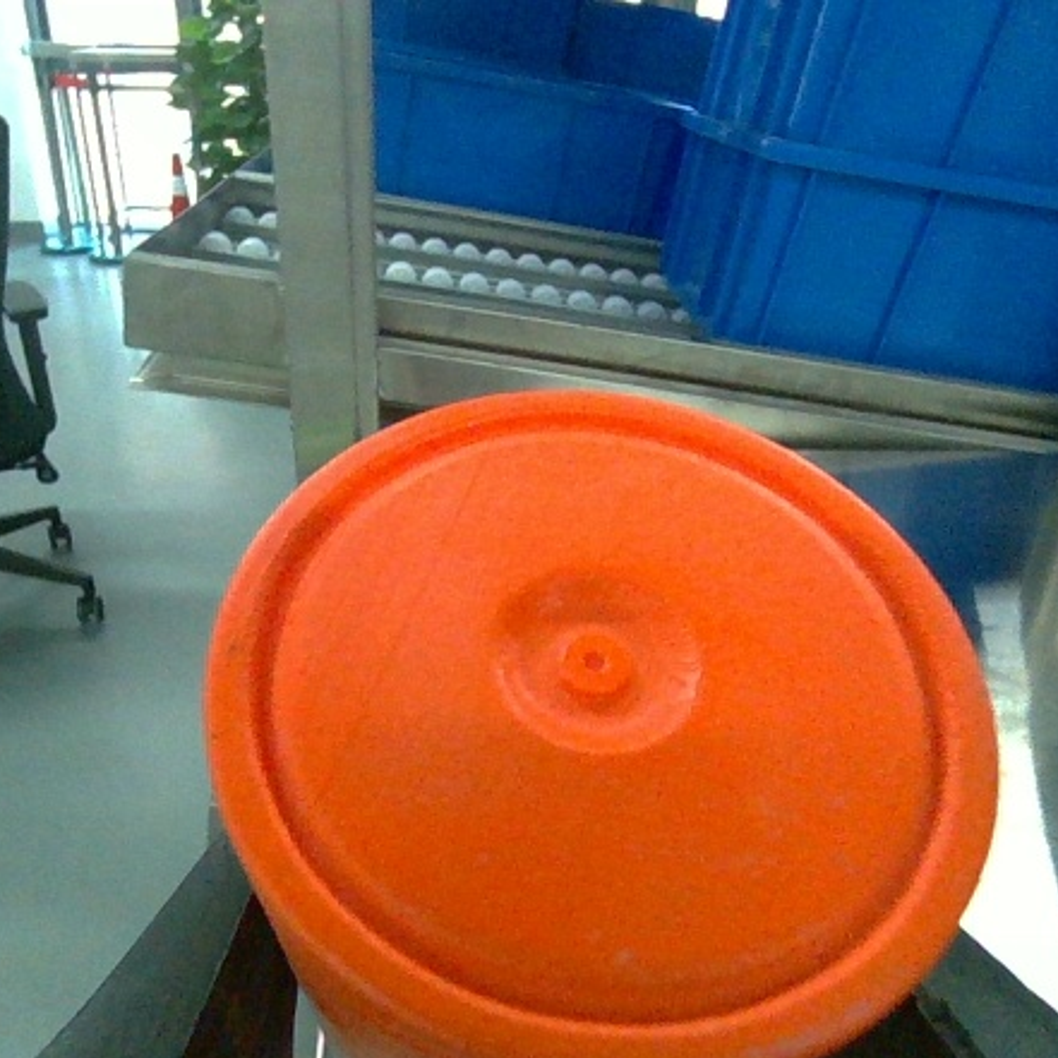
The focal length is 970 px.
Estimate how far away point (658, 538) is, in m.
0.06
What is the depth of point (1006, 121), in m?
0.71
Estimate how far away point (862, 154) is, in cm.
71.7
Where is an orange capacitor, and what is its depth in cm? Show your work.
Position in the image: (603, 768)
Edges: (264, 905), (937, 588)
Apparent span = √((937 - 264)² + (905 - 588)²) = 744 px
Physical span ≈ 4.9 cm
Distance from the camera = focal length × physical span / apparent span = 970 × 4.9 / 744 = 6.4 cm
